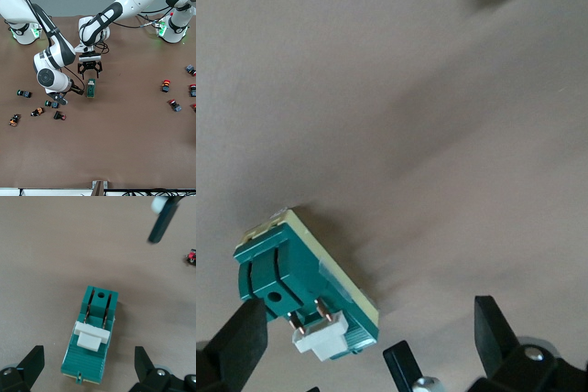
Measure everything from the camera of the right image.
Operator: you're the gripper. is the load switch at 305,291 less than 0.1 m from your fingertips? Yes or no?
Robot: Yes
